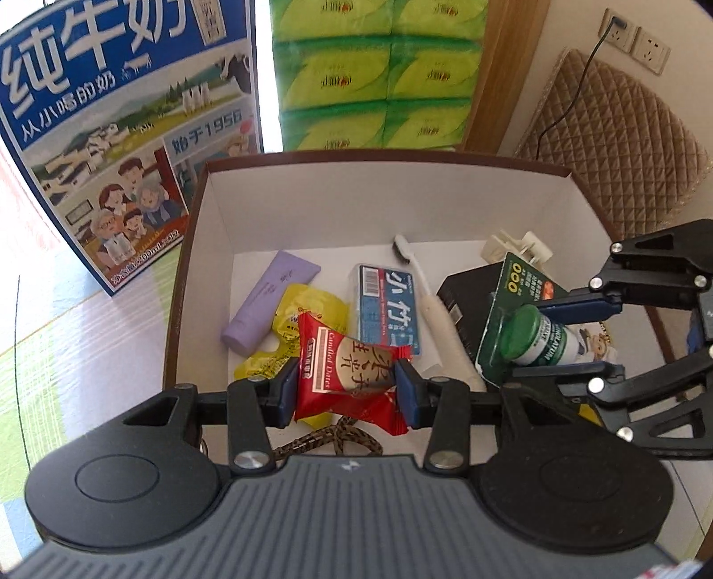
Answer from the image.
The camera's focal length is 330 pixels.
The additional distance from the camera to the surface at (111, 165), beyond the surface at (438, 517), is sixteen centimetres.
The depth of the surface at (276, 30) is twenty-five centimetres.
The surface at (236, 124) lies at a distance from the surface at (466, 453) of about thirty-two centimetres.
